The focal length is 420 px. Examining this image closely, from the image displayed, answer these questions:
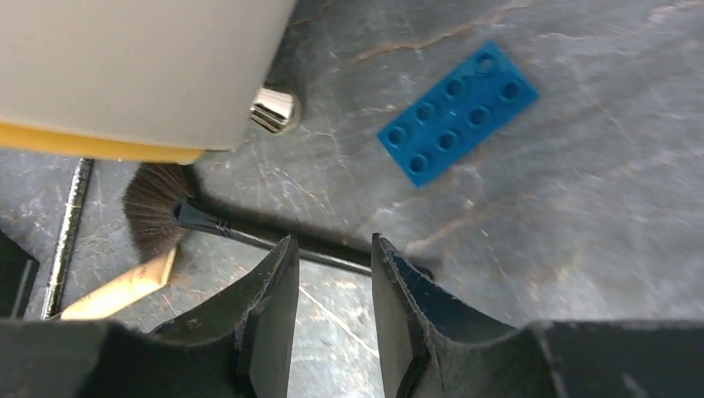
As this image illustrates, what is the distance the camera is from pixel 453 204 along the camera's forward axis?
19.4 centimetres

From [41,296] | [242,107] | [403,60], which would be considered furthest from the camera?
[41,296]

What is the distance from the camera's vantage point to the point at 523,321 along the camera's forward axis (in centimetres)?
18.5

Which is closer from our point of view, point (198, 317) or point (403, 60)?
point (198, 317)

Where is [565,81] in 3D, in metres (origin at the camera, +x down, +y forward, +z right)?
(-0.049, 0.177, 0.089)

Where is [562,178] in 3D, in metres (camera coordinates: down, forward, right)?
(-0.009, 0.178, 0.088)

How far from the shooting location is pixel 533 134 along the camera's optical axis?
0.18 metres

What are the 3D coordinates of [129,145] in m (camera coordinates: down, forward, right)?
(-0.013, 0.099, -0.053)

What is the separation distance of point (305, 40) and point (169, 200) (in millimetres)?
119

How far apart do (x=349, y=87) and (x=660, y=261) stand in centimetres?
15.3

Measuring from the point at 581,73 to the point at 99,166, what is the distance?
0.28 m

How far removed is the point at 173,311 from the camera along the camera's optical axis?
0.838ft

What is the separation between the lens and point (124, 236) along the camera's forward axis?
0.27 m

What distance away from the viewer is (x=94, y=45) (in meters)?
0.08

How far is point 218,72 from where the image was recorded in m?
0.12

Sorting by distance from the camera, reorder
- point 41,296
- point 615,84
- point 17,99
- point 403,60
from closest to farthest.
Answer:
point 17,99 → point 615,84 → point 403,60 → point 41,296

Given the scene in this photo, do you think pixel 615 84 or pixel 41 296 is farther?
pixel 41 296

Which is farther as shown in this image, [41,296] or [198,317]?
[41,296]

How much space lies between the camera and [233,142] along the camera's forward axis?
144 mm

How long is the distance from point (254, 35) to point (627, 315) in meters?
0.17

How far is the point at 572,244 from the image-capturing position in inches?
6.99

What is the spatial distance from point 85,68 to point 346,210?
0.476 feet

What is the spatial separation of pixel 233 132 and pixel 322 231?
0.297 feet
